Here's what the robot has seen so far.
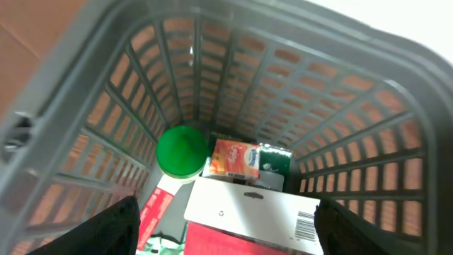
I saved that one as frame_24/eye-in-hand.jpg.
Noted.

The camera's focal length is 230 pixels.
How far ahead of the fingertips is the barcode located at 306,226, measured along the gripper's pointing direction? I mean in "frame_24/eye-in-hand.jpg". Approx. 12.3 cm.
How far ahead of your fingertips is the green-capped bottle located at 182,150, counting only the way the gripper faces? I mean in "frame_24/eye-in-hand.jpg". 17.3 cm or so.
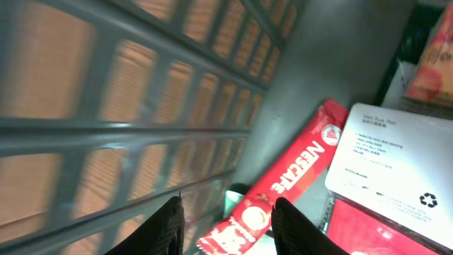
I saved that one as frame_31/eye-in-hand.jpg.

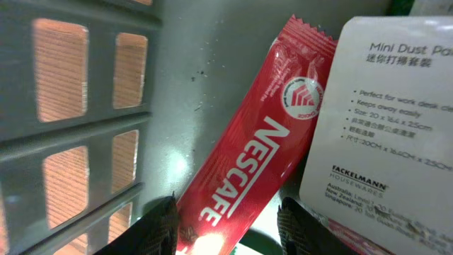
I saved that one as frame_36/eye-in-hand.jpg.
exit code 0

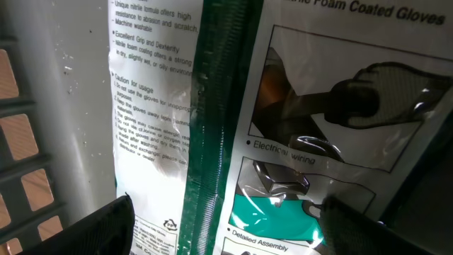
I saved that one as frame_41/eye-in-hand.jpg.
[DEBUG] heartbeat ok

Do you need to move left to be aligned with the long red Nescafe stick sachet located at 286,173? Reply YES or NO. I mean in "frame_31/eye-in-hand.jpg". NO
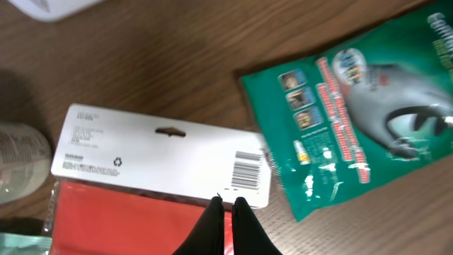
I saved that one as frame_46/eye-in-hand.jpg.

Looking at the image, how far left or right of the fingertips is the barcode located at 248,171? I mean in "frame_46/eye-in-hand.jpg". My estimate is 1.8 cm to the right.
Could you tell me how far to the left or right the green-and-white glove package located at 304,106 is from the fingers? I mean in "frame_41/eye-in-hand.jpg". That's 2.9 cm to the right.
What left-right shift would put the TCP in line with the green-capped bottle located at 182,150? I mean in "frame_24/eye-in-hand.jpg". Should be 5.7 cm to the left.
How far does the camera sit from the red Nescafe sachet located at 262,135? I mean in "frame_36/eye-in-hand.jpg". It's about 8.0 cm away.
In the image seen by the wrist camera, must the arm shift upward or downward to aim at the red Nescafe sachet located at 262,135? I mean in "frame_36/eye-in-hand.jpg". Should be up.
